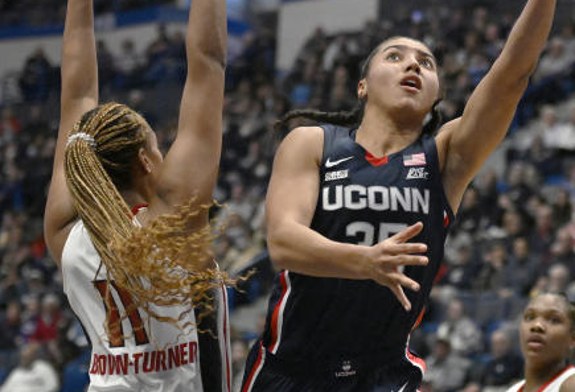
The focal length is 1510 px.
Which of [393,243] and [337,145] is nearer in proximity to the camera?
[393,243]

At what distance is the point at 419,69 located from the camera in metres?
4.49

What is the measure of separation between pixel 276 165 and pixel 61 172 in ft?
2.03

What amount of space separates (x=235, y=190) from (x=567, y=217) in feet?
17.4

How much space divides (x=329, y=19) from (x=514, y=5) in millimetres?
3435

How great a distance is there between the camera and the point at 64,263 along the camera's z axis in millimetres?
3937

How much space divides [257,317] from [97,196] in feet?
48.5

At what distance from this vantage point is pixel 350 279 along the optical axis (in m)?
4.05

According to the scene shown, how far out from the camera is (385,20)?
2355 centimetres

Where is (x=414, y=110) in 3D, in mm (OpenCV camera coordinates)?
(377, -255, 4476)

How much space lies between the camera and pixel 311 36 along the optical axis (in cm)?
2391

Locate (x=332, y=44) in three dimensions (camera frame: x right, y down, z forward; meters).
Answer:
(0.68, -2.30, 22.83)

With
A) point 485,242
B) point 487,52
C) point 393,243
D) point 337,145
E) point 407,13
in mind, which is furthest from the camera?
point 407,13

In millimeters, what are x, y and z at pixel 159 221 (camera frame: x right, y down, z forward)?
(-315, 62, 3755)

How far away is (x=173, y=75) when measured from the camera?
2375 cm

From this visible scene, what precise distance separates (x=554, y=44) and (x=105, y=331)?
54.6ft

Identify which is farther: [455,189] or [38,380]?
[38,380]

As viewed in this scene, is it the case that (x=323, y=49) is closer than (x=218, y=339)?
No

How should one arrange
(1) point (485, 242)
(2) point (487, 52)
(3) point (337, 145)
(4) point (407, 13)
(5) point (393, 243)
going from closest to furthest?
(5) point (393, 243) → (3) point (337, 145) → (1) point (485, 242) → (2) point (487, 52) → (4) point (407, 13)

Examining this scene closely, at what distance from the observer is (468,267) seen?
15512mm

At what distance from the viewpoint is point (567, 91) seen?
19.4m

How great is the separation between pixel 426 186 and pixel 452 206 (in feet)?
0.42

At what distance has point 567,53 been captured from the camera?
1959 cm
